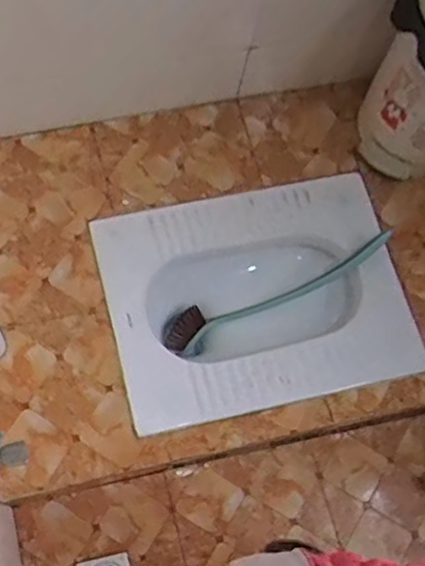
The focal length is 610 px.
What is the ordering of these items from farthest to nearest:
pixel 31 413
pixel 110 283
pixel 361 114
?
pixel 361 114
pixel 110 283
pixel 31 413

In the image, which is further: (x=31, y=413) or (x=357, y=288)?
(x=357, y=288)

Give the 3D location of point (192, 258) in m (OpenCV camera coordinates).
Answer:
(-0.043, -0.045, 1.248)

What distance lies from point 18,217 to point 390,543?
96.2cm

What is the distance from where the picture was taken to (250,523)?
1.141 meters

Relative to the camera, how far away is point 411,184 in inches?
50.10

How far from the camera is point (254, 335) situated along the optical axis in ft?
4.218

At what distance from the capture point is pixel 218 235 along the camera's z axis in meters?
1.265

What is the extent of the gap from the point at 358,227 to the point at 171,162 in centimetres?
39.1

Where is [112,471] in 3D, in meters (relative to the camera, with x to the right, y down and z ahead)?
(-0.172, 0.324, 1.007)

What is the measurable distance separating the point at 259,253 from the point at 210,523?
1.790ft

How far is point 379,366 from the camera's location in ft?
3.767

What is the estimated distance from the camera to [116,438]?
1.018m

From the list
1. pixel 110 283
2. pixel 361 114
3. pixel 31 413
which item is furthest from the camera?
pixel 361 114

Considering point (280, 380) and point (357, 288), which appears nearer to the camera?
point (280, 380)

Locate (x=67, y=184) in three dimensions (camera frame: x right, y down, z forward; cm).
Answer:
(-29.2, -19.2, 124.0)

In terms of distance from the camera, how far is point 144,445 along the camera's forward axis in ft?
3.430

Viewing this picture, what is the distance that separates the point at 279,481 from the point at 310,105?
0.768 m

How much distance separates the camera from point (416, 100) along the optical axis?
116.6 centimetres

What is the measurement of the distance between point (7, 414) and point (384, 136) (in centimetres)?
88.3

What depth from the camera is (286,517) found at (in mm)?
1169

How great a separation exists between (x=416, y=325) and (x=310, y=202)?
1.028 ft
